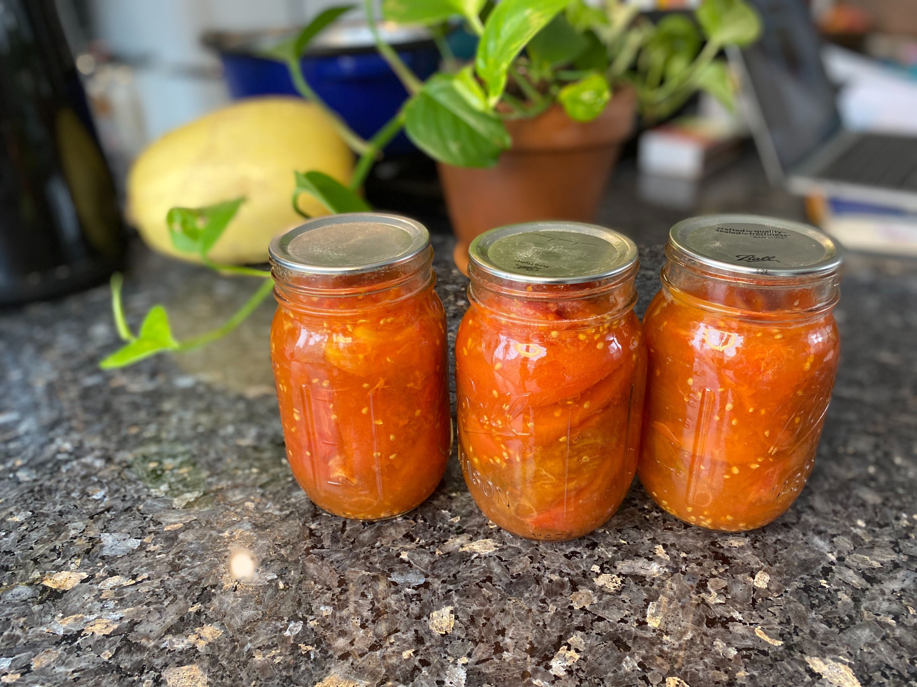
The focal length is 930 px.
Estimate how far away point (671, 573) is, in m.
0.41
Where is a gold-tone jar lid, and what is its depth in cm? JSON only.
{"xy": [754, 245], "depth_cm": 39.8}
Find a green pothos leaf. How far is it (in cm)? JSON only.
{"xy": [455, 122], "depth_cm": 46.8}
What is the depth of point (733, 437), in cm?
40.6
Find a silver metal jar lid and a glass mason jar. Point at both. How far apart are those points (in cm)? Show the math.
Silver metal jar lid: pixel (553, 253), depth ≈ 39.5 cm
Glass mason jar: pixel (549, 375), depth ≈ 38.6 cm
Offset in the image plane ≈ 5.2 cm
Depth offset = 39.5 - 38.6 = 0.9 cm
Straight-line distance = √(offset in the image plane² + depth offset²) = √(5.2² + 0.9²) = 5.3 cm
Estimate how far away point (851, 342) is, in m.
0.61
